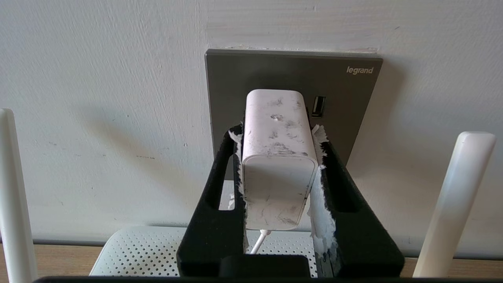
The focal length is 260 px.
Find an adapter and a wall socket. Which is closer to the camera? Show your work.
Adapter: pixel (277, 157), depth ≈ 9.7 cm
Wall socket: pixel (346, 102), depth ≈ 14.8 cm
Depths: 9.7 < 14.8
Closer to the camera: adapter
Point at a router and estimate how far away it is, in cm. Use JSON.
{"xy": [137, 252], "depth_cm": 21.4}
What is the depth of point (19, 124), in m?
0.17
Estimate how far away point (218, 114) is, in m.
0.15
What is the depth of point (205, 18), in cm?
13.1
